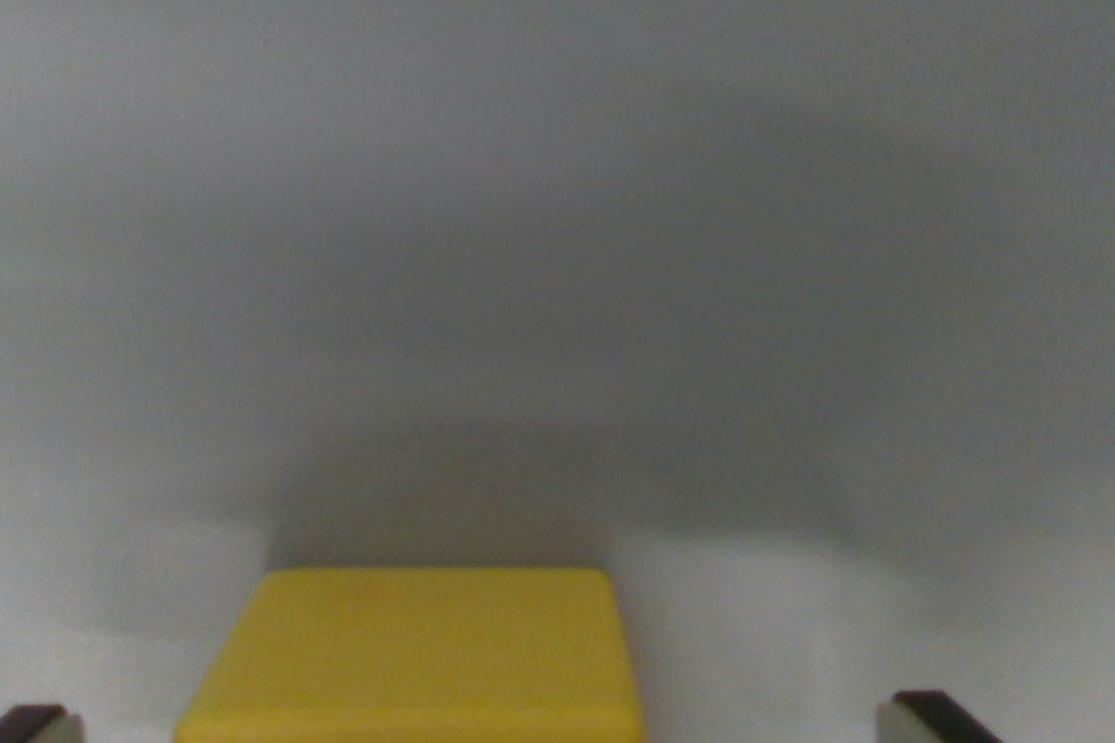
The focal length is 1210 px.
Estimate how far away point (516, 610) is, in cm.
14.4
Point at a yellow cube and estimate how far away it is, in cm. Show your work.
Pixel: (343, 662)
Opposite edges: (214, 664), (628, 664)
Span in pixels = 628 - 214 = 414 px
True span: about 4.4 cm
Distance = focal length * true span / span in pixels = 1210 * 4.4 / 414 = 12.9 cm
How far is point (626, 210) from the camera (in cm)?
15.3
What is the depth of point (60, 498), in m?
0.159
